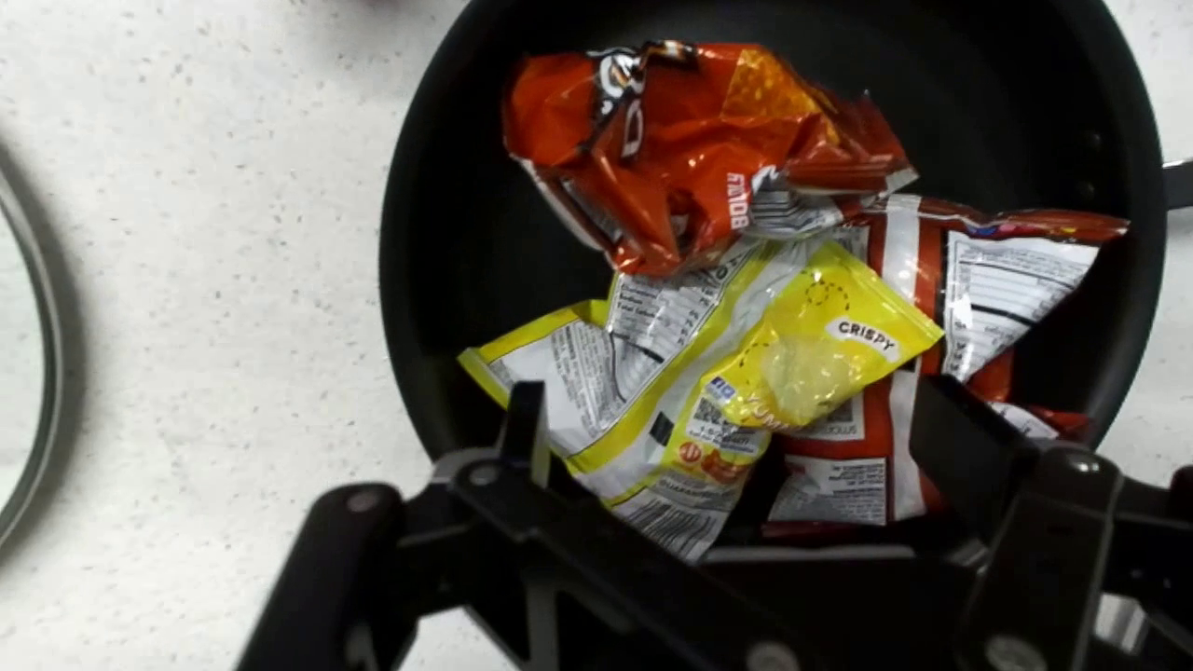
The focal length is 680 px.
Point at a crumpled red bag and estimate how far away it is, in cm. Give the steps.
Pixel: (690, 140)
Edges: (530, 175), (889, 129)
Apparent size = √((889 − 530)² + (175 − 129)²) = 362 px
Real size ≈ 11.9 cm
Depth = focal length × real size ÷ apparent size = 680 × 11.9 ÷ 362 = 22.4 cm
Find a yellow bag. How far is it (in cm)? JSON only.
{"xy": [747, 373], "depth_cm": 24.8}
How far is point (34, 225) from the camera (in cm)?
26.4
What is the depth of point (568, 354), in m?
0.247
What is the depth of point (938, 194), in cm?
28.8
